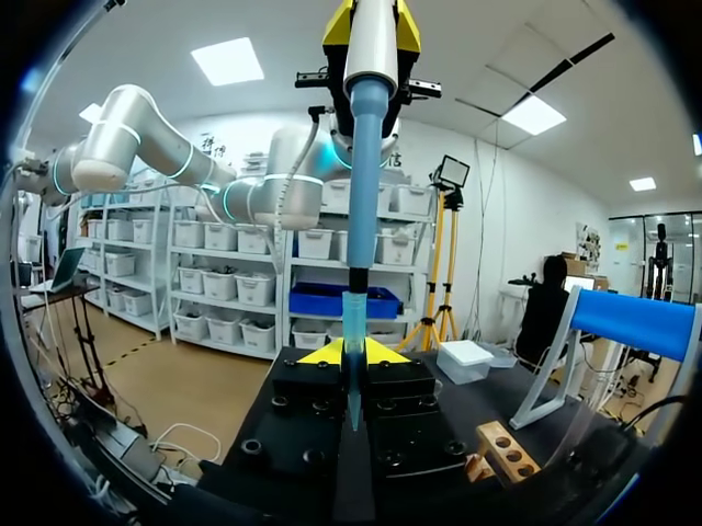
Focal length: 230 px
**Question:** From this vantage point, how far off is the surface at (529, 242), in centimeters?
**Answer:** 251.2 centimeters

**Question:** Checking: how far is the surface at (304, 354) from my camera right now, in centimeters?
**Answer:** 59.6 centimeters

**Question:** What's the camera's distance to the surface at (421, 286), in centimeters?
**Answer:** 230.6 centimeters

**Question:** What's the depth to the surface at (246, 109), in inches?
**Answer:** 82.8 inches

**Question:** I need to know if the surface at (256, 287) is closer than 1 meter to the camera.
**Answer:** no

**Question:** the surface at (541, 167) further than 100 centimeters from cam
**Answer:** yes

